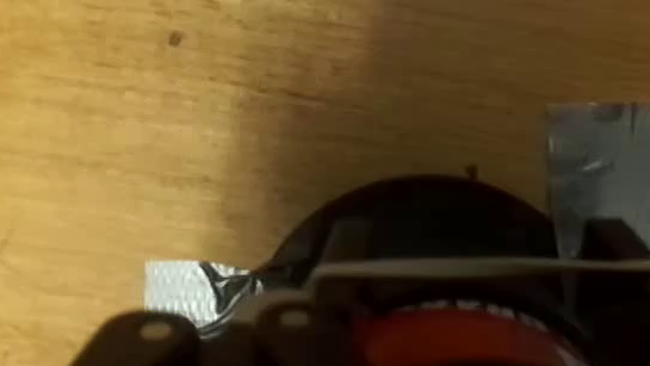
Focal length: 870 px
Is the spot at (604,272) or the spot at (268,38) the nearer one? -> the spot at (604,272)
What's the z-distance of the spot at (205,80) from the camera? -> about 24.4 cm
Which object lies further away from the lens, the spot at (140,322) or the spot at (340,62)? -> the spot at (340,62)
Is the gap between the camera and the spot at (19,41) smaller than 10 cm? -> no
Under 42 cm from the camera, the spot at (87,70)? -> yes
